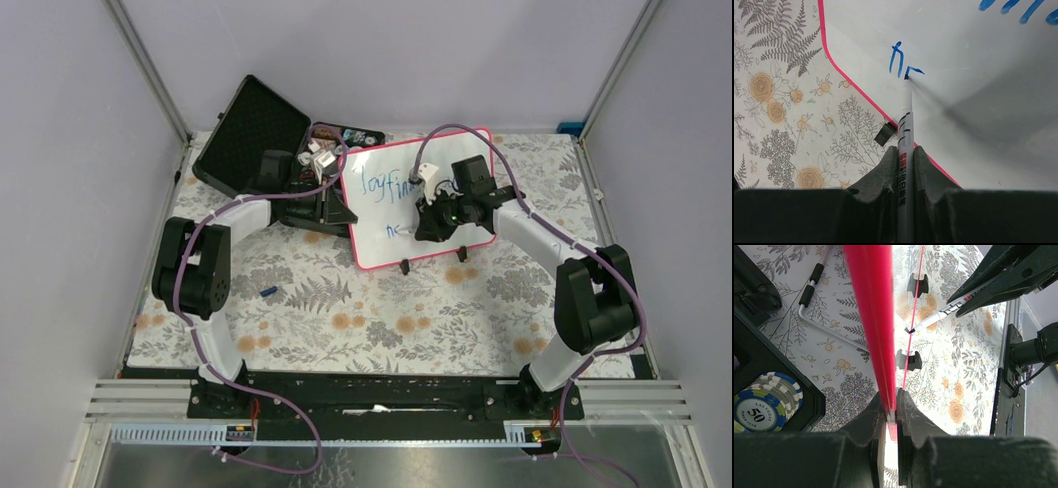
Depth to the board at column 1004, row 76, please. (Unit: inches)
It's 4.4 inches away.
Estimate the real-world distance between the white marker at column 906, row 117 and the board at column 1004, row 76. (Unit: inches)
I'd say 2.5 inches.
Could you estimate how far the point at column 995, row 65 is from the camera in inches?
The depth is 4.4 inches.
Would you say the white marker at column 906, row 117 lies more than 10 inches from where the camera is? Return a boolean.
false
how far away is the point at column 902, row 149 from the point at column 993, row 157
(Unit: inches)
Roughly 2.9 inches in a straight line.
